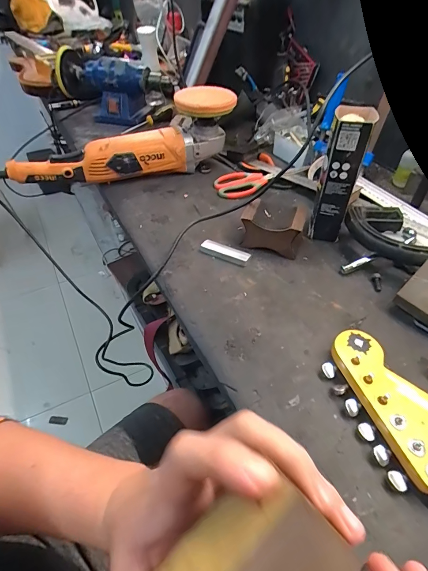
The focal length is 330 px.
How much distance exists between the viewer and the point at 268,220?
51.9 cm

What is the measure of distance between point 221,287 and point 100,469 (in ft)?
0.931

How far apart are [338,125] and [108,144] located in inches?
17.39

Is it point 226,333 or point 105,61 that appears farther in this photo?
point 105,61

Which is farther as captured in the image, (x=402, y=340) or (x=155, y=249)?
(x=155, y=249)

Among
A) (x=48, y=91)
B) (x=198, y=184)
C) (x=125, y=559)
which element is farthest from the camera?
(x=48, y=91)

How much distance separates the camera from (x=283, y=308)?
46.3 centimetres

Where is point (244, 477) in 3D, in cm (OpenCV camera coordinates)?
(1.3, 8.3, 14.4)

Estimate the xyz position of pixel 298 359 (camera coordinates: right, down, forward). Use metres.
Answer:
(0.102, 0.090, 0.403)

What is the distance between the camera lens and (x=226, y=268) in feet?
1.695

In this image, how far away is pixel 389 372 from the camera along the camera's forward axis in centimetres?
36.4

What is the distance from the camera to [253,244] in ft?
1.772

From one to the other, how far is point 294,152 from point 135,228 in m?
0.445

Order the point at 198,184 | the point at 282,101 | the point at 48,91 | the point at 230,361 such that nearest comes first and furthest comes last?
1. the point at 230,361
2. the point at 198,184
3. the point at 282,101
4. the point at 48,91

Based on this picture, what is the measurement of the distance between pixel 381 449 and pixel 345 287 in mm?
229

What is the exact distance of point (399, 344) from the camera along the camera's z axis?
421mm

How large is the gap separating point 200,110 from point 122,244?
45.62 inches

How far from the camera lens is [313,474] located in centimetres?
16.7

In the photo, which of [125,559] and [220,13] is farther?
[220,13]

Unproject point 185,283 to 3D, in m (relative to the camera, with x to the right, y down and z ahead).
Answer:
(-0.042, -0.003, 0.497)

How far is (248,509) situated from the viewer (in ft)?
0.464

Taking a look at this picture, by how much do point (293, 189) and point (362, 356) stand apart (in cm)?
41.5

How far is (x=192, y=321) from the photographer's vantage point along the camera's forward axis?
17.68 inches
